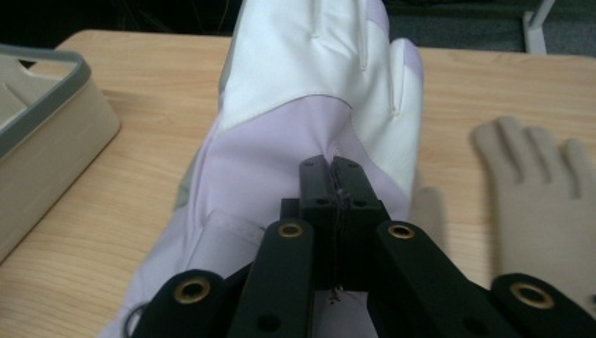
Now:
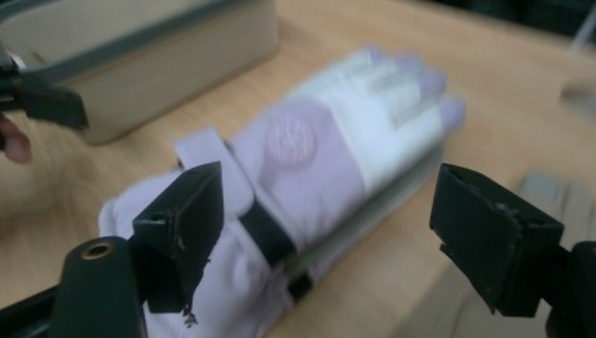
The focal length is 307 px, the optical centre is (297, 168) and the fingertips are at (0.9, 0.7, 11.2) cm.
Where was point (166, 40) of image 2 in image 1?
out of view
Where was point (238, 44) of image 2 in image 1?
[75, 140]
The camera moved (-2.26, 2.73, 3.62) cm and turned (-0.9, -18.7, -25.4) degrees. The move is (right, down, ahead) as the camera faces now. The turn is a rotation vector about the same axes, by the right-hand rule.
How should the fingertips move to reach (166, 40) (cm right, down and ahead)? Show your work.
Same point in image 1: out of view, so can't triangulate
Estimated depth ≈ 27.4 cm
Right of the camera ≈ -11.8 cm
Down from the camera ≈ -11.6 cm
From the fingertips = (right, down, depth) - fingertips = (-11.8, -11.6, 27.4) - (0.9, 0.7, 11.2) = (-12.7, -12.3, 16.2) cm
Between the fingers? no
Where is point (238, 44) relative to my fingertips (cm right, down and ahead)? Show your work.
Same point in image 1: (75, 140)
Lens distortion: small
Corrected for the turn = (75, 140) rotated by (0.9, 18.7, 25.4) degrees = (227, 80)
Shift in y = 80 - 44 = 36 px
Pixels from centre = 80 - 168 = -88 px
Depth = (focal length · move down - pixels from centre · move ahead) / shift = (307 · 2.73 - (-88) · 3.62) / 36 = (838.11 - (-318.56)) / 36 = 1156.67 / 36 = 32.1 cm
Right of the camera = (x - centre x) · depth / focal length = (238 - 297) · 32.1 / 307 = -6.2 cm
Down from the camera = (y - centre y) · depth / focal length = (44 - 168) · 32.1 / 307 = -13.0 cm
From the fingertips = (right, down, depth) - fingertips = (-6.2, -13.0, 32.1) - (0.9, 0.7, 11.2) = (-7.1, -13.7, 20.9) cm
Between the fingers? no
